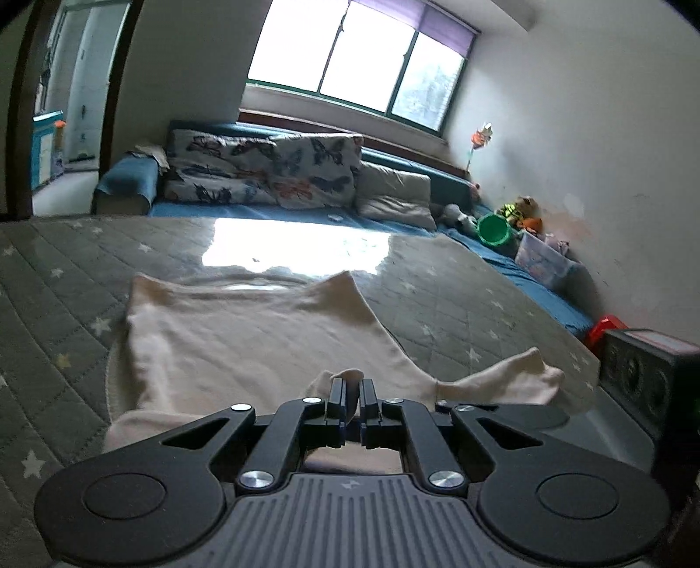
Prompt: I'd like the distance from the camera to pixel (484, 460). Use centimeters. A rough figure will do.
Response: It's 7 cm away.

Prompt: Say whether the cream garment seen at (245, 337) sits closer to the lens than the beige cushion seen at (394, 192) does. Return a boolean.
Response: true

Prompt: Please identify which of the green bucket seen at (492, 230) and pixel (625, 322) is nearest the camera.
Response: That's pixel (625, 322).

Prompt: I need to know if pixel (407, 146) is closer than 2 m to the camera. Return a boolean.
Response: false

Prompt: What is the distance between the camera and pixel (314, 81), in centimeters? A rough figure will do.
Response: Somewhere near 224 cm.

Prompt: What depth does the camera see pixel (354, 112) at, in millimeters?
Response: Somewhere near 2411 mm.

